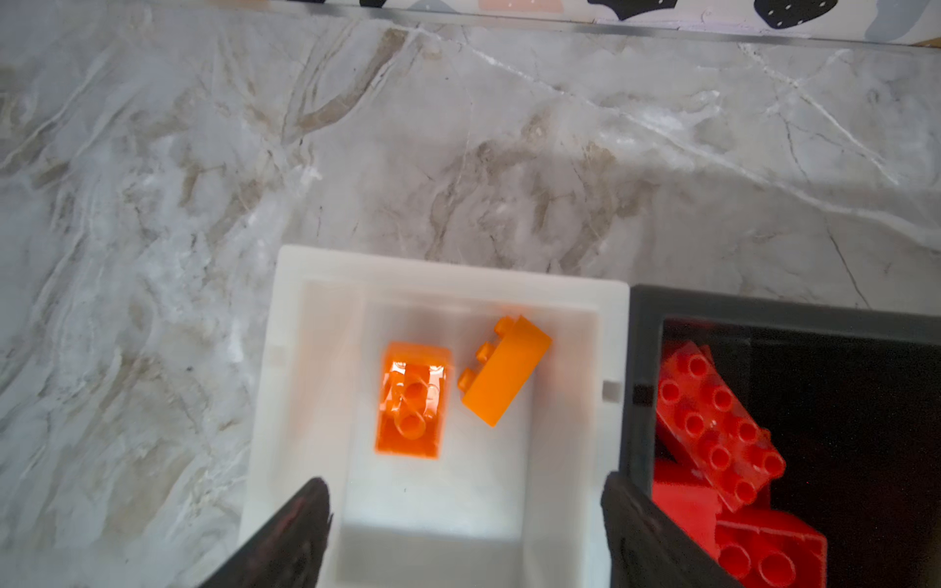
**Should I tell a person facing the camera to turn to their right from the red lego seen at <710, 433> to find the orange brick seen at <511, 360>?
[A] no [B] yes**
[B] yes

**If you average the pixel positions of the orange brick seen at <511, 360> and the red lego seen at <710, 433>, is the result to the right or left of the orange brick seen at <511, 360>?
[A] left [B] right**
[B] right

